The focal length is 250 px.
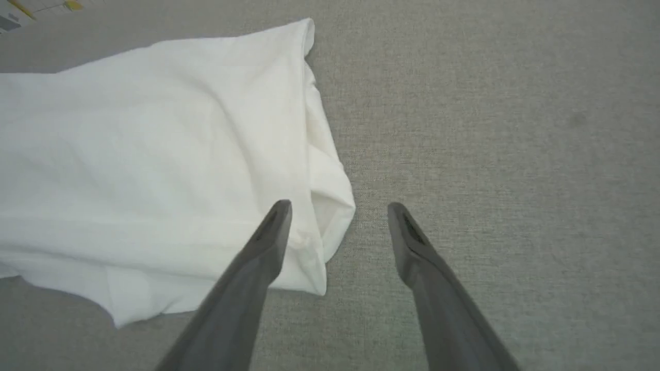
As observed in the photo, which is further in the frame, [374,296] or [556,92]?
[556,92]

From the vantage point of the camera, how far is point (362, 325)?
13.4cm

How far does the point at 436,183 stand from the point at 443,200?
11mm

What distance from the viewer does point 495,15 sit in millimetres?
199

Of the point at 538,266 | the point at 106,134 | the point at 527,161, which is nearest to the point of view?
the point at 538,266

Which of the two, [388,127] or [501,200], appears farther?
[388,127]

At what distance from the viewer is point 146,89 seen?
0.634 feet

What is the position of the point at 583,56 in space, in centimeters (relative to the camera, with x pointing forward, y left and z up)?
(17.4, -18.3, 9.2)

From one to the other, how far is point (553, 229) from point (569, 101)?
0.304 feet

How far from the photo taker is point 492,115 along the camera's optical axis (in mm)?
171

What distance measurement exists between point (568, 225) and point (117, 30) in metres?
0.44

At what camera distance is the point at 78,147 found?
0.18m

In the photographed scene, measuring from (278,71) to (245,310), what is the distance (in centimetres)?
14.9

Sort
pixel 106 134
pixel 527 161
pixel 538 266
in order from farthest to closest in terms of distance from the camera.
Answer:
pixel 106 134
pixel 527 161
pixel 538 266

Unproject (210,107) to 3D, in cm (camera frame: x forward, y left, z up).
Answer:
(17.8, 8.4, 5.4)

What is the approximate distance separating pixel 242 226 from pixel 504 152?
17.0 cm

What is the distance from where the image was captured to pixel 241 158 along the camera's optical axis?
164 millimetres

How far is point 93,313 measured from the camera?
0.16 metres

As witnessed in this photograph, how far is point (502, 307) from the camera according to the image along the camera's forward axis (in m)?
0.13

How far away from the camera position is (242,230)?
0.496 feet

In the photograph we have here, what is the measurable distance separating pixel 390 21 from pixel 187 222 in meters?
0.22

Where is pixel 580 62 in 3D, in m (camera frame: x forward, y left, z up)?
(0.174, -0.179, 0.088)
